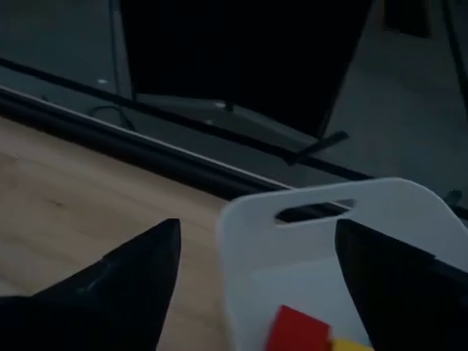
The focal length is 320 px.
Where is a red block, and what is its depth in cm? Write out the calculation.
Location: (294, 330)
Edge pixels: (271, 328), (330, 328)
Size in pixels = 330 - 271 = 59 px
Real size ~ 3.4 cm
Depth = focal length * real size / size in pixels = 320 * 3.4 / 59 = 18.4 cm
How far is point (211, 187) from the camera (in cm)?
28.0
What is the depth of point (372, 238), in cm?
8.7
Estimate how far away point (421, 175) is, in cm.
156.3
